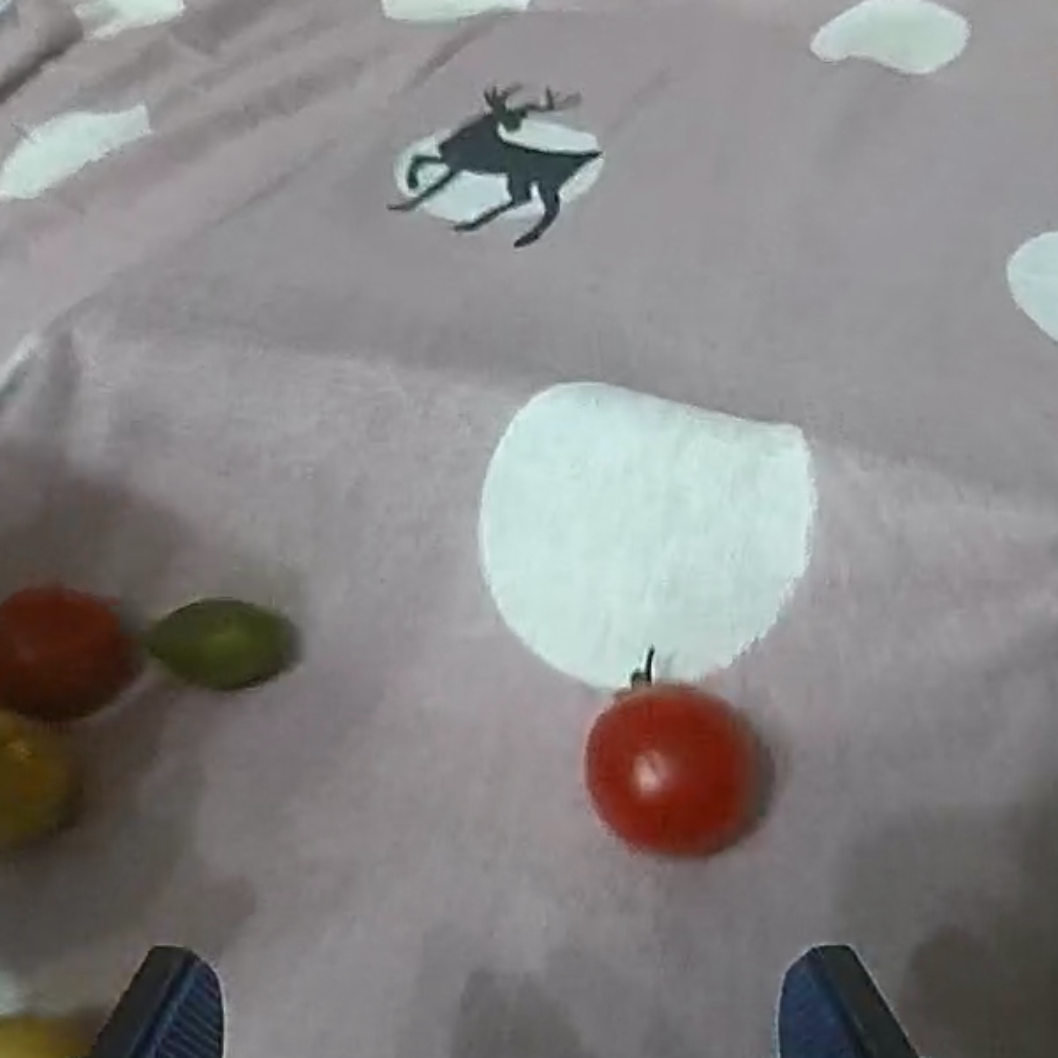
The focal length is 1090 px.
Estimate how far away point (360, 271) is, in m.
0.294
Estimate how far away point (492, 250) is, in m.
0.301
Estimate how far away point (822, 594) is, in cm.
20.4
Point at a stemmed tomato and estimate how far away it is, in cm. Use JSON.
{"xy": [671, 768], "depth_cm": 18.0}
